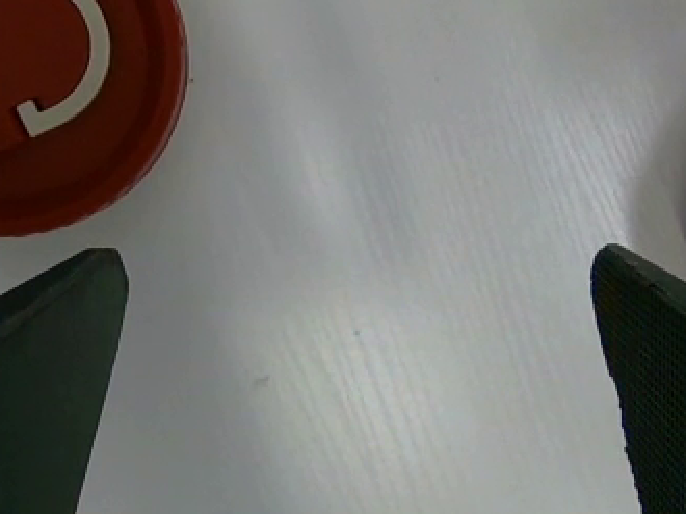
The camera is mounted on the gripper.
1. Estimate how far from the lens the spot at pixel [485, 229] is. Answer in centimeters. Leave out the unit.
29.2
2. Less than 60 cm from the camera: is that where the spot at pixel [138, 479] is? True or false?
True.
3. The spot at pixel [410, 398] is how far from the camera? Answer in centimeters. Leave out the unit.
29.7
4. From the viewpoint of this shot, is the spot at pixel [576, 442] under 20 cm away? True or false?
False.
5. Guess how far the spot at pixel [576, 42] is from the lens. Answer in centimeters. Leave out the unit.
28.8
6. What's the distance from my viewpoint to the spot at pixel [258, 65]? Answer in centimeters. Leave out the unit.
27.5
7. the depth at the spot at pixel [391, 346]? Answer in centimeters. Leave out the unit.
29.3
